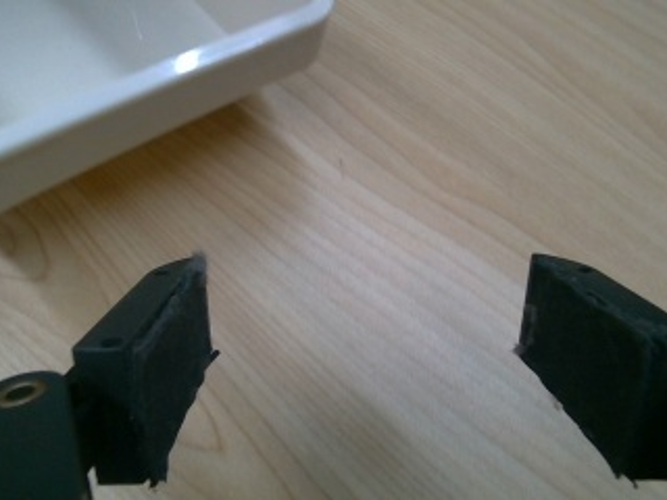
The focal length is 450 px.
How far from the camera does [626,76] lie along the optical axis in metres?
0.240

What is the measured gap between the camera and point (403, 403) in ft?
0.491

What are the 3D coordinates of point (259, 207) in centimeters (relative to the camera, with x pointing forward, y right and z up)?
(17.2, -2.8, 1.6)

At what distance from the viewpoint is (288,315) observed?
0.156 metres

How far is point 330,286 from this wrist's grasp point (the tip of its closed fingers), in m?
0.052

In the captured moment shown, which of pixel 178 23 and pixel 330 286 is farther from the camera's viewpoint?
pixel 178 23

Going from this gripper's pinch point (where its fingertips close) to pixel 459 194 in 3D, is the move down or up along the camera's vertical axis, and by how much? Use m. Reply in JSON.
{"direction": "up", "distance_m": 0.029}

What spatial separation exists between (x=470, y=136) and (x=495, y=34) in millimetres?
76

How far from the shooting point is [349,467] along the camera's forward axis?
139mm

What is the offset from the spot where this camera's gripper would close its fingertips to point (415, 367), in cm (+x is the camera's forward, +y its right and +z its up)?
(4.3, 2.1, -3.4)

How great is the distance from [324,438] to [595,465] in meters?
0.091

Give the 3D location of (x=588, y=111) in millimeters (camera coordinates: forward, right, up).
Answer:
(223, 125, 68)

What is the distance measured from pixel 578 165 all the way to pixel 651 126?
0.055 m

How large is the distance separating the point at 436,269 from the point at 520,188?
58 millimetres

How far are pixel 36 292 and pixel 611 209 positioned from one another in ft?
0.747

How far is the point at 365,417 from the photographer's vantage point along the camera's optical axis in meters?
0.146

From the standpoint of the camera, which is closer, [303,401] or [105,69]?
[303,401]

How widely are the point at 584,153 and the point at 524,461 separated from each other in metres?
0.141

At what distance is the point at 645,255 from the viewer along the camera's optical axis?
0.626 feet

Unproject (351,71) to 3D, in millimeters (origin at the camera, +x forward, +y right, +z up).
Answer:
(211, 8, 83)

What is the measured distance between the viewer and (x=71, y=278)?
0.151m

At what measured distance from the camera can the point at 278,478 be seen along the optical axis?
13.5 centimetres

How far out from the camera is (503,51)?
23.3 centimetres

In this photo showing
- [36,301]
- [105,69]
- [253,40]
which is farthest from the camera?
[105,69]

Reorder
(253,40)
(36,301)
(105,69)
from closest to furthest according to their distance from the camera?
1. (253,40)
2. (36,301)
3. (105,69)

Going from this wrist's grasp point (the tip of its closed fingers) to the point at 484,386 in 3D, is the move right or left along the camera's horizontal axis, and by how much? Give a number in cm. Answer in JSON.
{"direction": "right", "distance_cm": 4.5}
